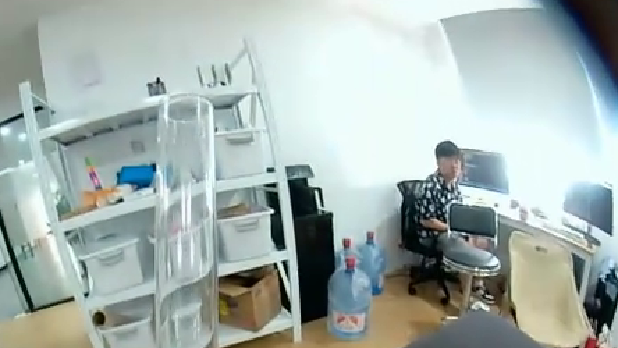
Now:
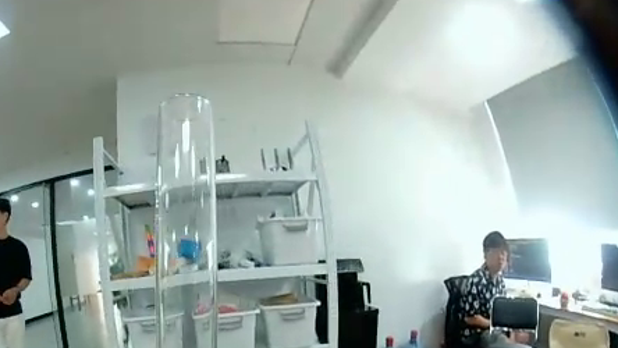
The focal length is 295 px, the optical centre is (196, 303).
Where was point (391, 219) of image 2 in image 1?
[339, 125]
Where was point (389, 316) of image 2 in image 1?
[343, 218]
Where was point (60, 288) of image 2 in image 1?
[9, 239]
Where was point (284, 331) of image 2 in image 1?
[241, 242]
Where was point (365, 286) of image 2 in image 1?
[316, 190]
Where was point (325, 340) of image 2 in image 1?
[282, 246]
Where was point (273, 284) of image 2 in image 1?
[223, 197]
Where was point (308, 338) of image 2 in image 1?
[265, 247]
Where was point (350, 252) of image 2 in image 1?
[298, 159]
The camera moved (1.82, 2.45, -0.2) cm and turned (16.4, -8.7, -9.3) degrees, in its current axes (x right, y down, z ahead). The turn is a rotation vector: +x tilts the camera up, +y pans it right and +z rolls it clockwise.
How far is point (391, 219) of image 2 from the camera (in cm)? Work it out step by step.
Match in image 1: (339, 125)
Lens distortion: too large to triangulate
Depth by eye ≈ 170.9 cm
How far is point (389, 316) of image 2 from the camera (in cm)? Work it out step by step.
Match in image 1: (343, 218)
Lens distortion: too large to triangulate
Depth by eye ≈ 181.7 cm
